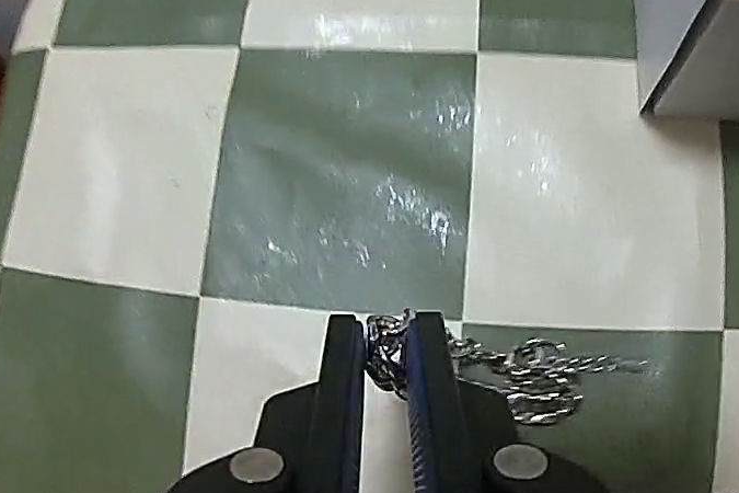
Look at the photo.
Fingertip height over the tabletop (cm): 4.8
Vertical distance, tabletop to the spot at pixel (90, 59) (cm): 0.0
